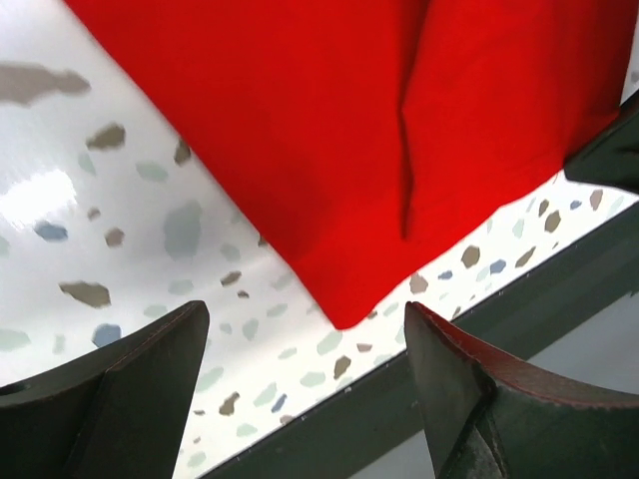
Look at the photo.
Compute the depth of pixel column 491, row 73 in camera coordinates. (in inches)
Pixel column 491, row 73 sits about 7.0 in away.
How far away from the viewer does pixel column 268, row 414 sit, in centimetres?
Somewhere near 25.0 cm.
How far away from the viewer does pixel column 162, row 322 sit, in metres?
0.115 m.
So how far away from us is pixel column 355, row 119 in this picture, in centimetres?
It's about 16.7 cm away.
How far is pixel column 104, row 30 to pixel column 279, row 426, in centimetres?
Approximately 24.1 cm.
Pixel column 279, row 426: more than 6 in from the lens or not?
Yes
